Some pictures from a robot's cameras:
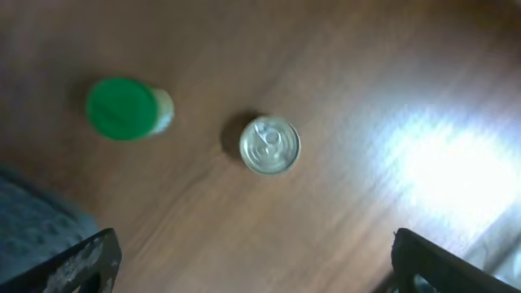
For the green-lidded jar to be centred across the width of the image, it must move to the right.
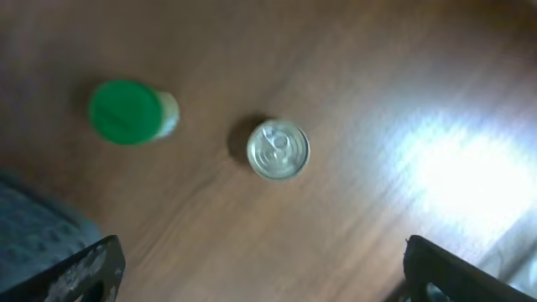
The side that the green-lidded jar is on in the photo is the left.
